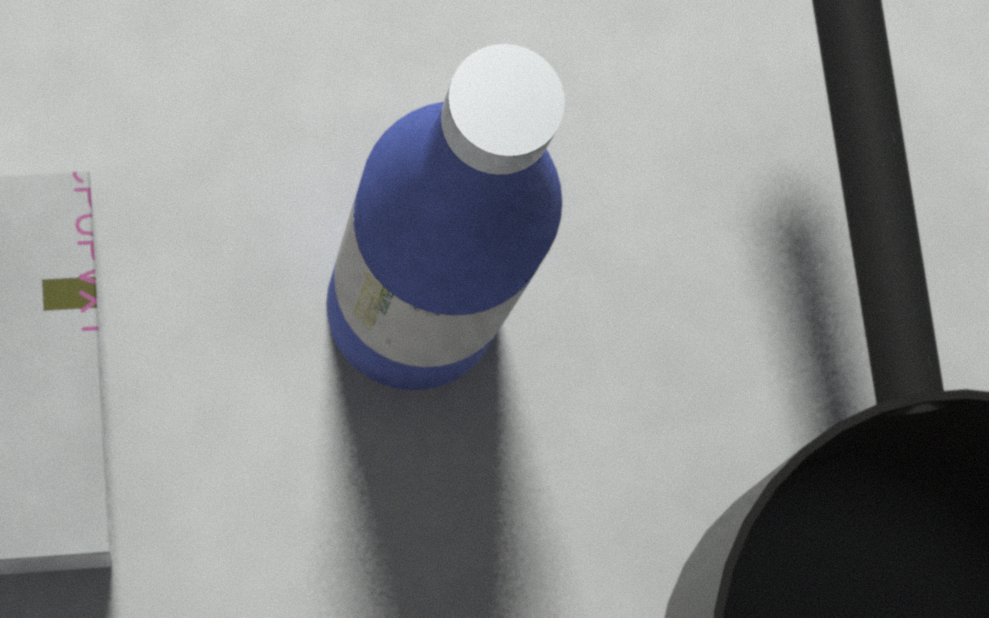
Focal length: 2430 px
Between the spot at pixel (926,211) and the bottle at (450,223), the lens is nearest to the bottle at (450,223).
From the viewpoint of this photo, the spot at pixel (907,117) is 887 millimetres away.
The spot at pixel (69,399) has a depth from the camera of 787 millimetres.
